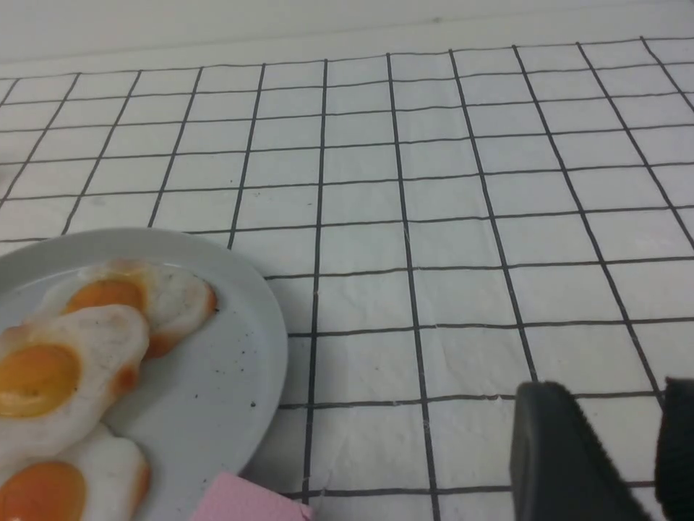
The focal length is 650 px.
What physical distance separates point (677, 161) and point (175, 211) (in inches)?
11.73

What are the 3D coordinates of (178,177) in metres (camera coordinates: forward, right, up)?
(0.412, -0.105, 0.052)

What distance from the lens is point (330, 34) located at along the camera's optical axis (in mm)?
555

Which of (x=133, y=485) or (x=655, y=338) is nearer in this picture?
(x=133, y=485)

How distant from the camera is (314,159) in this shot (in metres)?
0.417

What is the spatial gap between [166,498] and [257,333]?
0.084 meters

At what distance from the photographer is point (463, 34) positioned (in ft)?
1.766

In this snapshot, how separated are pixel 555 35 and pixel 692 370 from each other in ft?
1.105

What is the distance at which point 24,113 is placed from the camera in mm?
485

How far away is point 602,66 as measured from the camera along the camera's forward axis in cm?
48.2

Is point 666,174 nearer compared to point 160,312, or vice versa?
point 160,312

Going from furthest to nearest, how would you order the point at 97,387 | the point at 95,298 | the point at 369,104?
the point at 369,104
the point at 95,298
the point at 97,387

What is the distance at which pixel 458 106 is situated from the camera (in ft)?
1.491

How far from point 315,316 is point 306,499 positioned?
0.094 m

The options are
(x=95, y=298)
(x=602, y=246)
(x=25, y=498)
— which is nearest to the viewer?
(x=25, y=498)

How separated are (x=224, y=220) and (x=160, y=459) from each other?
0.510 ft

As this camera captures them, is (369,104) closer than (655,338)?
No

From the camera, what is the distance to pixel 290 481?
25.1 centimetres

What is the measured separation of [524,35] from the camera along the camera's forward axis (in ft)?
1.740

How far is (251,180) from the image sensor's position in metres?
0.405

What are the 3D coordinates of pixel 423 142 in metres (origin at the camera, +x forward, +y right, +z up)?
(0.424, 0.050, 0.076)

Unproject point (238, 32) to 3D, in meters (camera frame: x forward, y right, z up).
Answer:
(0.553, -0.091, 0.190)

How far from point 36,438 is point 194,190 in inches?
7.36
